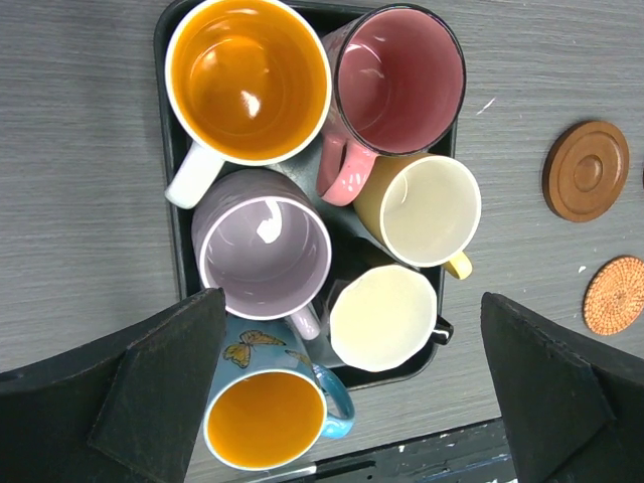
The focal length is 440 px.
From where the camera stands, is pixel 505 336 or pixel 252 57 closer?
pixel 505 336

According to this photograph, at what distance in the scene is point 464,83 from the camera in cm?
26.4

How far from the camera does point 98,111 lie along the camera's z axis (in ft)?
1.08

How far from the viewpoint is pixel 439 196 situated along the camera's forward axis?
0.33 m

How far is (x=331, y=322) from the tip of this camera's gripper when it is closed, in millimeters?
155

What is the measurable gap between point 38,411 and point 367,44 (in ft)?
1.12

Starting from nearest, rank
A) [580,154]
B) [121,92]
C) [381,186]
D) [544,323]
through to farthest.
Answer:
[544,323]
[381,186]
[121,92]
[580,154]

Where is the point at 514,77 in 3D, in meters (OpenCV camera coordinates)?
(0.185, -0.157, 0.402)

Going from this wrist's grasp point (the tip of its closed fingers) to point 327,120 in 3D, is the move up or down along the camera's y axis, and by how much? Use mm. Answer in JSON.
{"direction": "up", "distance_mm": 100}

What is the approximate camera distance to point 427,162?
1.025 ft

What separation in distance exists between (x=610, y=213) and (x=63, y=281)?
0.56 metres

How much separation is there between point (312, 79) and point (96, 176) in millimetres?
186

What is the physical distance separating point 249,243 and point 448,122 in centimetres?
19.7

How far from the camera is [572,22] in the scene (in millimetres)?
400

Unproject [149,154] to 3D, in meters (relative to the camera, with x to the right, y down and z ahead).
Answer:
(-0.132, -0.067, 0.348)

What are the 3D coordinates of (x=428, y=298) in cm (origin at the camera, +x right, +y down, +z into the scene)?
(7.9, 4.2, 31.6)

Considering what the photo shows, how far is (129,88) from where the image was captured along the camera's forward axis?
331 mm

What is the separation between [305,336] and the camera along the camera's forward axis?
34.3cm

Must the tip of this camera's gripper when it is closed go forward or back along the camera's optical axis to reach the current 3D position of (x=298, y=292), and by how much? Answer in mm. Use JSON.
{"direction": "forward", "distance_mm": 185}

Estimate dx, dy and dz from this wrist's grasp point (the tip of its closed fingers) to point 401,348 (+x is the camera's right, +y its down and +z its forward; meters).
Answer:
(0.050, 0.062, 0.174)

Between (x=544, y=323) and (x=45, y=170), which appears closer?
(x=544, y=323)

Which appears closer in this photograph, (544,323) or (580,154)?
(544,323)

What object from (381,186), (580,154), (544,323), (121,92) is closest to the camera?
(544,323)

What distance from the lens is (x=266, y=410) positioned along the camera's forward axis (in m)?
0.35

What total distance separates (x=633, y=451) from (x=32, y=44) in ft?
1.26

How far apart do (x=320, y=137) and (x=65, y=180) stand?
198 mm

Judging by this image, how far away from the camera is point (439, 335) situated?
342 mm
